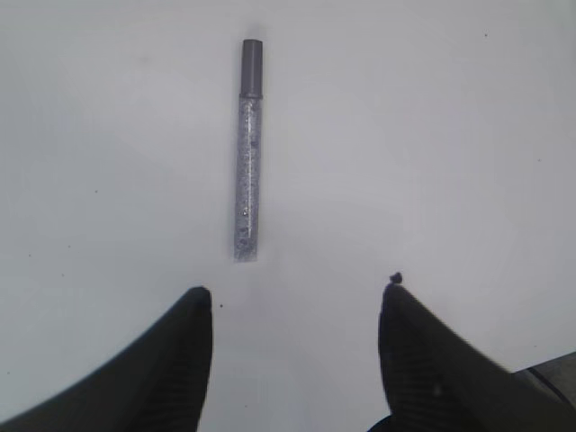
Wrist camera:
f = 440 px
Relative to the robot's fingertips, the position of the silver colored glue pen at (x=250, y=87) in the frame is higher.
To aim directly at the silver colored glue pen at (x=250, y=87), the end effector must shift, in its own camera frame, up.
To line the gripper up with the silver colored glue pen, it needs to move 2.5 centimeters to the left.
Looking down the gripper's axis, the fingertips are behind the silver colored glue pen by 16.1 centimeters.
